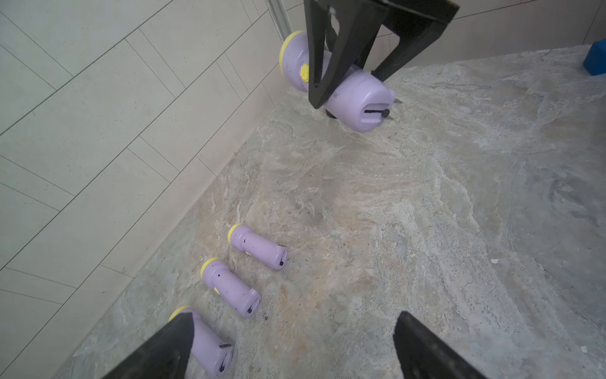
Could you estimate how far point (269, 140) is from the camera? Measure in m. Approx. 0.587 metres.
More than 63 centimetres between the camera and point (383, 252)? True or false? False.
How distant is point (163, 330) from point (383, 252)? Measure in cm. Approx. 27.8 centimetres.
